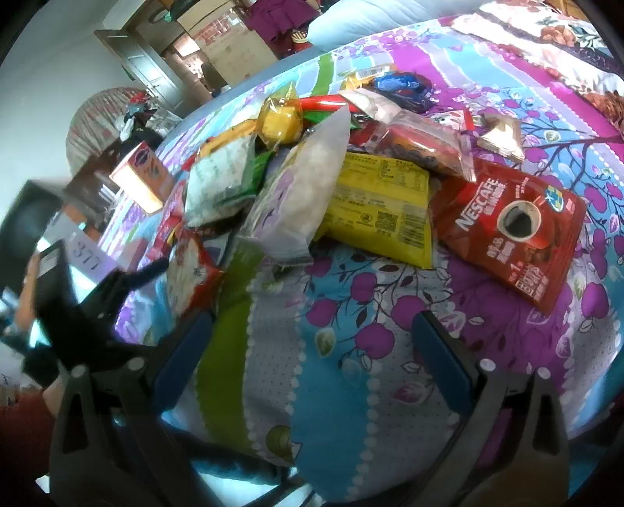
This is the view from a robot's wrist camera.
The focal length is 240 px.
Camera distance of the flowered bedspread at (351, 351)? 11.8cm.
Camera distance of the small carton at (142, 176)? 37.3cm.
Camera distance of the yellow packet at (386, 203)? 14.2cm.
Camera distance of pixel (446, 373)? 6.7cm.
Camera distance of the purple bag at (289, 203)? 12.4cm.
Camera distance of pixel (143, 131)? 156.2cm.
